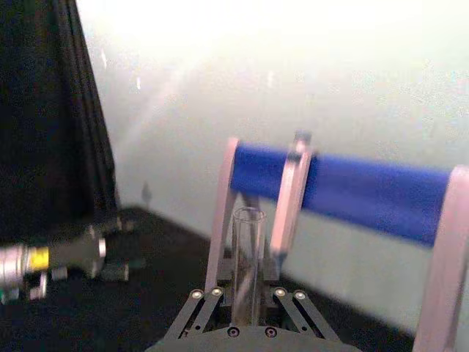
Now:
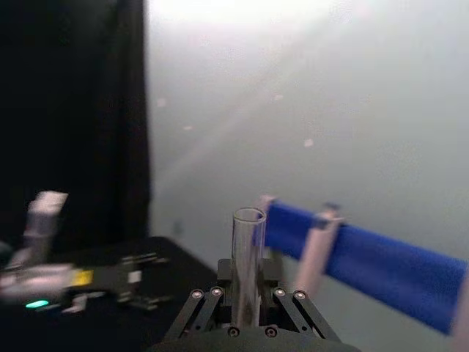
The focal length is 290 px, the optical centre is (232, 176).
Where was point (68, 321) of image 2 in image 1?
[38, 304]
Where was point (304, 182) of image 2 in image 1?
[270, 121]
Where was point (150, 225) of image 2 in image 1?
[118, 193]
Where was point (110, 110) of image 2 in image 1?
[44, 72]
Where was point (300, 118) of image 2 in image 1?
[258, 50]
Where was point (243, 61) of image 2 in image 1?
out of view
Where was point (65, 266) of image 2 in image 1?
[15, 248]
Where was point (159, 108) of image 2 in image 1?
[102, 63]
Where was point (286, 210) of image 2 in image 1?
[255, 151]
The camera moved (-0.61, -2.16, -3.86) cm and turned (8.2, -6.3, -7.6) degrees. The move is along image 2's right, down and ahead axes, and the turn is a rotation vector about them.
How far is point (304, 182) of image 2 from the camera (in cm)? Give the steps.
In image 1: (270, 121)
Lens distortion: small
Corrected for the turn = (270, 121) rotated by (-8.2, 6.3, 7.6) degrees = (306, 170)
Parallax in y = 170 − 182 = -12 px
Pixels from centre = 170 − 176 = -6 px
Depth = (focal length × move down − pixels from centre × move ahead) / parallax = (290 × (-2.16) − (-6) × (-3.86)) / (-12) = (-626.4 − 23.16) / (-12) = -649.56 / (-12) = 54.1 cm
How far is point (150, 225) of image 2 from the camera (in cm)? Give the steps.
In image 1: (118, 193)
Lens distortion: small
Corrected for the turn = (118, 193) rotated by (-8.2, 6.3, 7.6) degrees = (148, 221)
Parallax in y = 221 − 225 = -4 px, too small to triangulate
Estimated depth ≈ 111.9 cm
